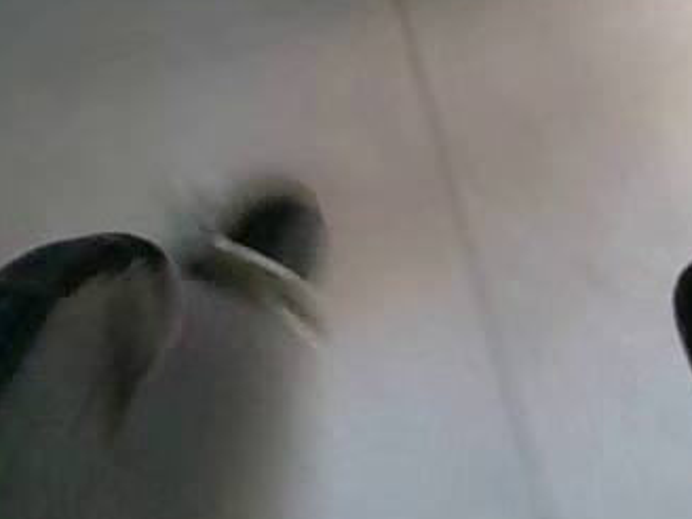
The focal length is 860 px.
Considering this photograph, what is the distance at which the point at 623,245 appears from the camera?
64.4 centimetres

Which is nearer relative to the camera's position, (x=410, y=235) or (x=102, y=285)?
(x=102, y=285)

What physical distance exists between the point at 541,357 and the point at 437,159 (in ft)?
0.55

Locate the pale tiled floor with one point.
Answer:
(562, 93)

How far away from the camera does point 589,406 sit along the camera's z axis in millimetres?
660

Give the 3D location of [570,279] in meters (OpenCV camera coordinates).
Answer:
(0.168, 0.014, 0.646)

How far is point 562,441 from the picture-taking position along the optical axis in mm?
664

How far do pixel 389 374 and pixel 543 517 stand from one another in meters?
0.17

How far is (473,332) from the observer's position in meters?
0.64

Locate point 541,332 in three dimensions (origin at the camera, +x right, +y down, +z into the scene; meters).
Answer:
(0.145, 0.053, 0.648)

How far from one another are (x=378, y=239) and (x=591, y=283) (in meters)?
0.17

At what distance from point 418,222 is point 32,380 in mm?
561

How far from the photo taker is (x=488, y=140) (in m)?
0.62

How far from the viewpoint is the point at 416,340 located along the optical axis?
0.64 m

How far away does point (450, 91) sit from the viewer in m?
0.61

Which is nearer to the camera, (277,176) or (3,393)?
(3,393)

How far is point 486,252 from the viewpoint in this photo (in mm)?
637
